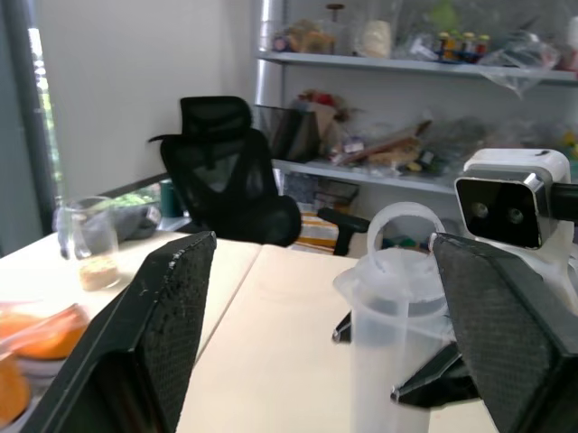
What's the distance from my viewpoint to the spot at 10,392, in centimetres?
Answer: approx. 28 centimetres
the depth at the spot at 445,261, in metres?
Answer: approx. 0.10 metres
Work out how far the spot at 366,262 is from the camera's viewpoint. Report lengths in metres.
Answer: approx. 0.16 metres
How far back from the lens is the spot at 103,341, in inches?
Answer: approx. 2 inches
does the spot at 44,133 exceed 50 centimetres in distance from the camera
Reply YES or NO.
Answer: YES
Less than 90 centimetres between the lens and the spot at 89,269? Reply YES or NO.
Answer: YES
